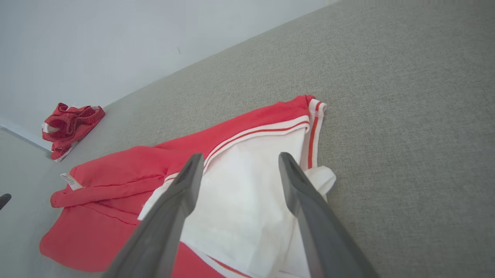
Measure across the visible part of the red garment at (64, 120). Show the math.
Actual size ≈ 9.0 cm
Edges: (54, 110), (82, 138)
Apparent size = √((82 - 54)² + (138 - 110)²) = 40 px
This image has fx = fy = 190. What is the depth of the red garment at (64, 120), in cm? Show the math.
Distance from the camera = focal length · actual size / apparent size = 190 · 9.0 / 40 = 42.8 cm
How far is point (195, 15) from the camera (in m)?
0.469
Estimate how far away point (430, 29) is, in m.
0.180
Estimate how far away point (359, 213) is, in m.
0.130
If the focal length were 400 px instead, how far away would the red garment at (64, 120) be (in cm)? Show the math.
Distance from the camera = focal length · actual size / apparent size = 400 · 9.0 / 40 = 90.0 cm
